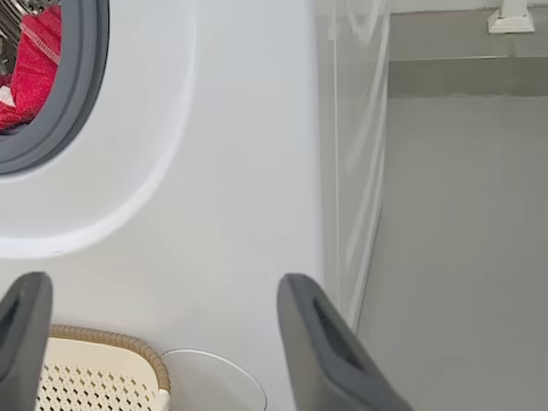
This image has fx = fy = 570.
Q: which one closer to camera, the spot at pixel (453, 365) or the spot at pixel (267, 21)? Answer in a sentence.
A: Between the spot at pixel (453, 365) and the spot at pixel (267, 21), the one closer to the camera is the spot at pixel (267, 21).
Q: Depth check: is the spot at pixel (361, 236) in front of the spot at pixel (239, 62) from the camera's point of view? Write 1 for yes and 0 for no.
A: 0
Q: Are the camera and the spot at pixel (335, 171) more than 7.2 inches apart? Write 1 for yes and 0 for no.
A: 1
